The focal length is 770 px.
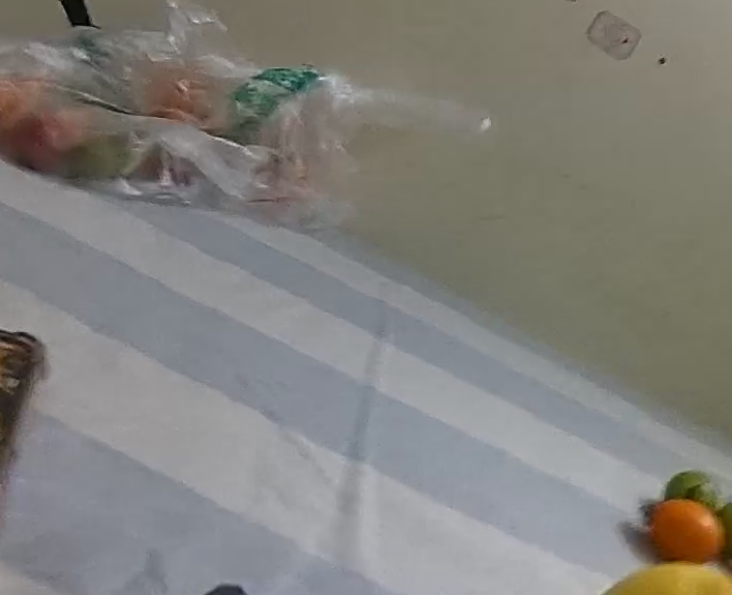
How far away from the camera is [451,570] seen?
247 mm

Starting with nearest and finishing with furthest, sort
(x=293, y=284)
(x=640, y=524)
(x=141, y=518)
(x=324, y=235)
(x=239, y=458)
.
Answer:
(x=141, y=518), (x=239, y=458), (x=640, y=524), (x=293, y=284), (x=324, y=235)

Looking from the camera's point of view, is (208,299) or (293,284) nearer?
(208,299)

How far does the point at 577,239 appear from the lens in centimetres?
54.6

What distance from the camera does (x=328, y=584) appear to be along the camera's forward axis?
0.219m

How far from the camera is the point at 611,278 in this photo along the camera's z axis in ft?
1.806

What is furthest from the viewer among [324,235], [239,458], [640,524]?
[324,235]

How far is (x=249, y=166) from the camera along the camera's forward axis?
46.9 cm

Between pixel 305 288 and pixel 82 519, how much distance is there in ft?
0.764

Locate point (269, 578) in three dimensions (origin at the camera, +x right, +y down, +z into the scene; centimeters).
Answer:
(-3.0, 8.0, 21.1)

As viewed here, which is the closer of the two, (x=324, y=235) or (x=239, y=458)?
(x=239, y=458)

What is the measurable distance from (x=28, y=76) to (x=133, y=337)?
0.242 meters

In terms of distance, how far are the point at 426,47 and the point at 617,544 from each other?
36.3 centimetres

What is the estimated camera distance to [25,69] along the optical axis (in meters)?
0.439

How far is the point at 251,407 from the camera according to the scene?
288 millimetres

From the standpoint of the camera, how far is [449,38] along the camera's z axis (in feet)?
1.700

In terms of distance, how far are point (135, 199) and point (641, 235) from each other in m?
0.350

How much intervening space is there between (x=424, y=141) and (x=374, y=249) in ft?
0.283

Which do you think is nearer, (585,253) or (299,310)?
(299,310)

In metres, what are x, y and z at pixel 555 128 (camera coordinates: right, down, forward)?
(0.130, -0.122, 0.526)

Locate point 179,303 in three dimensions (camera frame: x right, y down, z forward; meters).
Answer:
(-0.084, 0.001, 0.338)

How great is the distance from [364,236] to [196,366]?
0.937 ft

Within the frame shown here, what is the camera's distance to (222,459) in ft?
0.828
